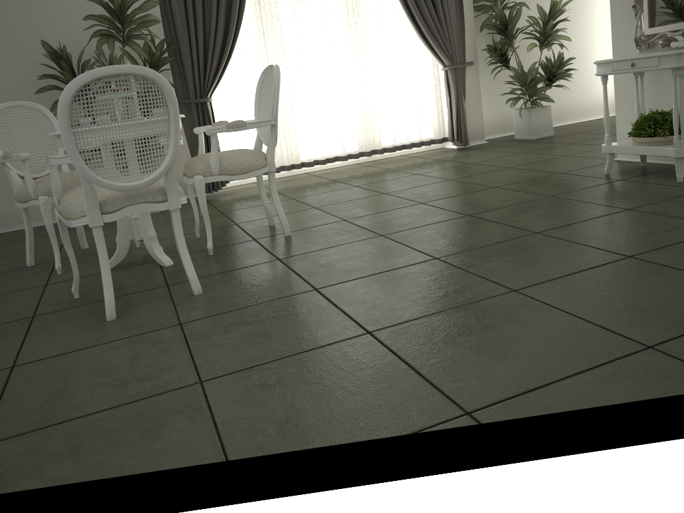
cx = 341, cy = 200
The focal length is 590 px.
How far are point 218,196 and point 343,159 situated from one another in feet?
4.71

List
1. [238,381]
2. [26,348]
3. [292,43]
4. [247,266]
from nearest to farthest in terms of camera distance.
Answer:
[238,381] < [26,348] < [247,266] < [292,43]

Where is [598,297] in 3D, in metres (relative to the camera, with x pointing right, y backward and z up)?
(0.91, -2.09, -0.34)

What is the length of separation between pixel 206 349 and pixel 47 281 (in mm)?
1756

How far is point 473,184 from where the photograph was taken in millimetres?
4534

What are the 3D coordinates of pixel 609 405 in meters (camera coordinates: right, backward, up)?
(0.73, -1.61, -0.56)

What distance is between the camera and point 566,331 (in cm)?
186

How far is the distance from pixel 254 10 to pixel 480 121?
296 centimetres

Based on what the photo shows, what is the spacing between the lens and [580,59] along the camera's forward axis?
7851mm

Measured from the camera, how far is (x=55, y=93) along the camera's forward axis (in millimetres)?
5387

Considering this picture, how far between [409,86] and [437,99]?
1.17 ft

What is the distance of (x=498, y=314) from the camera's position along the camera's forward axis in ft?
6.75

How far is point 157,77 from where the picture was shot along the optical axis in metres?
2.47

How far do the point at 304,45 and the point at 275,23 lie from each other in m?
0.36

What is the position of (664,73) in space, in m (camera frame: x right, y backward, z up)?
(2.31, -4.23, 0.91)

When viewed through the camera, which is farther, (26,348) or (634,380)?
(26,348)

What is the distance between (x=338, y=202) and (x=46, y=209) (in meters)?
2.04

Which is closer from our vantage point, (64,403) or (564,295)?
(64,403)

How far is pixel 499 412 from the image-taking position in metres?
1.47

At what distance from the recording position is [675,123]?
12.0ft

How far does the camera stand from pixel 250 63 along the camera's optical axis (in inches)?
232

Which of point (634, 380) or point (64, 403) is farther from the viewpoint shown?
point (64, 403)

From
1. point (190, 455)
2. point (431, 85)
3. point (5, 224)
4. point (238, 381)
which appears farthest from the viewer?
point (431, 85)
